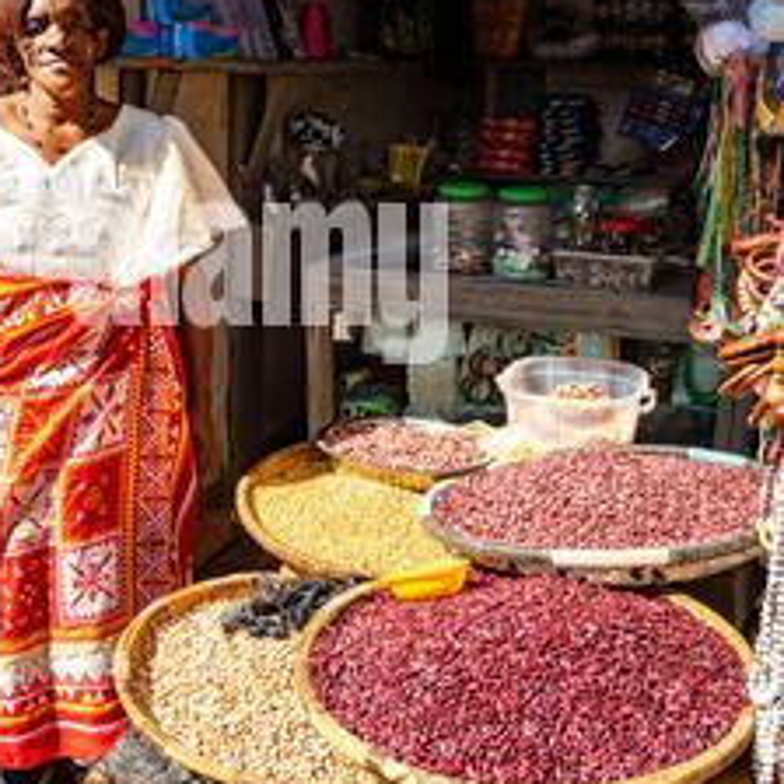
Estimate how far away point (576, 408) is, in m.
2.934
